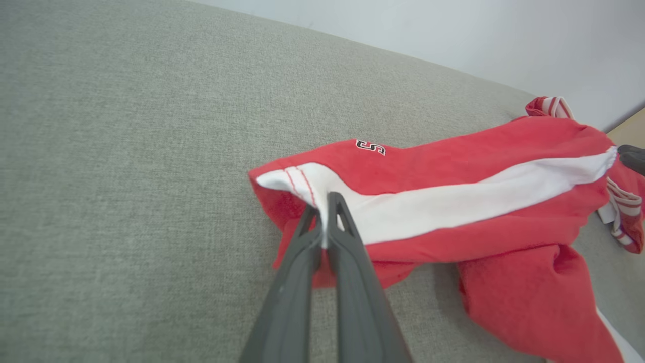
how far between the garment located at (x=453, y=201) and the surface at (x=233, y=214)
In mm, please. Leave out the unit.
115

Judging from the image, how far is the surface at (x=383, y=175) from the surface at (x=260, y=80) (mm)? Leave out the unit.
119

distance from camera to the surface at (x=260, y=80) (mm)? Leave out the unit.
191

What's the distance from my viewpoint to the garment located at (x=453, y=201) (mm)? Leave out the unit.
131

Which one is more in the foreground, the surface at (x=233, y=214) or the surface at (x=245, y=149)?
surface at (x=233, y=214)

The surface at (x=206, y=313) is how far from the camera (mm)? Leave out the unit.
101

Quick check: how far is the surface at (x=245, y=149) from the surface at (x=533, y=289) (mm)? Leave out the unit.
169

